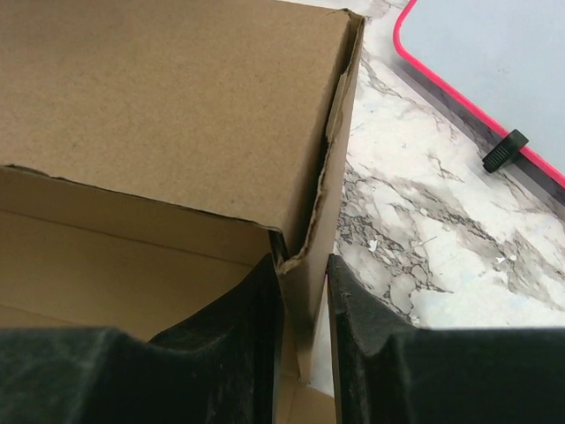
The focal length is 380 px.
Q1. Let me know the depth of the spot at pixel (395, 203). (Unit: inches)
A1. About 10.6 inches.

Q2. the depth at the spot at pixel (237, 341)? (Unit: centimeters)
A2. About 7.2 centimeters.

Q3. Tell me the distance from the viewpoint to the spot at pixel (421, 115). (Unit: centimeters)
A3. About 31.3 centimeters.

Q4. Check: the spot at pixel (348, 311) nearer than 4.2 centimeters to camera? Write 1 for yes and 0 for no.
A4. 0

